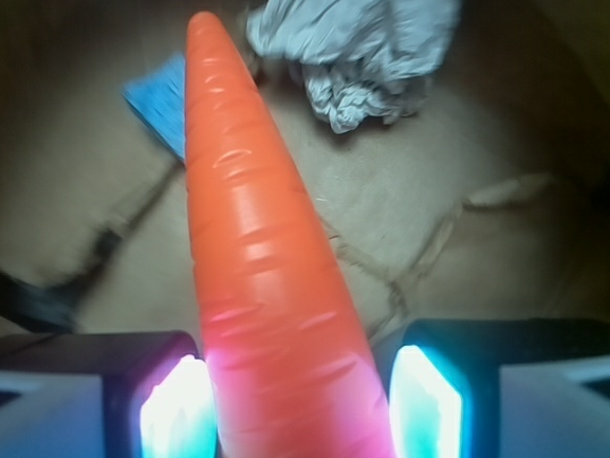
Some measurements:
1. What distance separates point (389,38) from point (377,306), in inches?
3.7 in or so.
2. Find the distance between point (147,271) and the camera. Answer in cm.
Maybe 14.1 cm.
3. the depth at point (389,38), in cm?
11.0 cm.
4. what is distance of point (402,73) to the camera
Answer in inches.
Its depth is about 4.5 in.
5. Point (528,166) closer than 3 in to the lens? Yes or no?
no
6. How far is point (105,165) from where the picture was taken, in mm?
145 mm or so.
